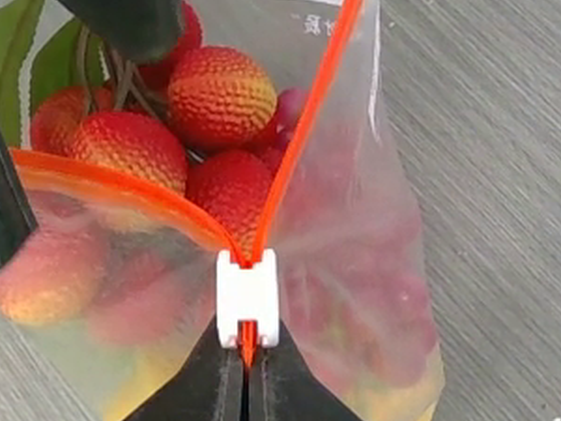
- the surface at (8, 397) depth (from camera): 368 mm
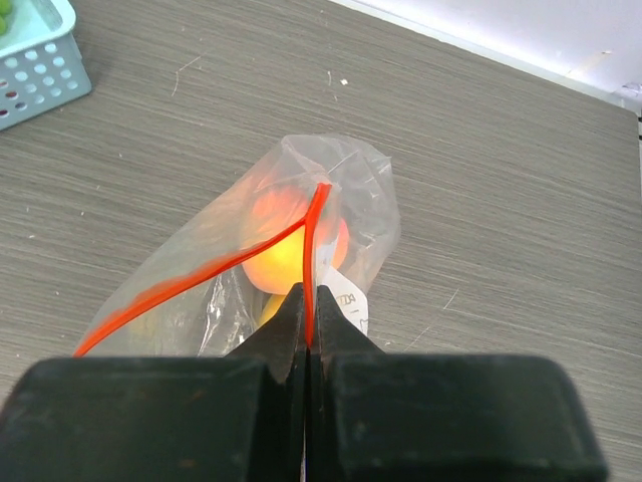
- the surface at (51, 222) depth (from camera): 333 mm
